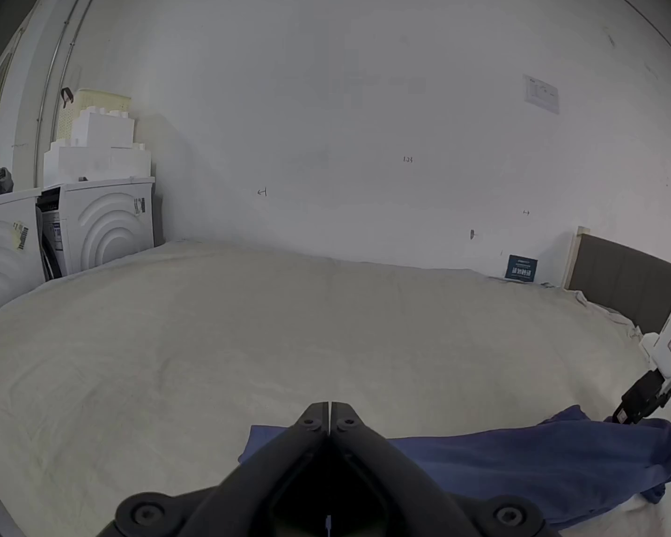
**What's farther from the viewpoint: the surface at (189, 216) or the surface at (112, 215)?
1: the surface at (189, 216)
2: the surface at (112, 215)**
1: the surface at (189, 216)

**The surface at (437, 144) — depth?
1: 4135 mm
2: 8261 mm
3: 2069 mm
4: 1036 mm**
4: 1036 mm

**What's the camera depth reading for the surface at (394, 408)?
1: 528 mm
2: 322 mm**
2: 322 mm

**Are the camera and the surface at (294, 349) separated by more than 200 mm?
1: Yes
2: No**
1: Yes

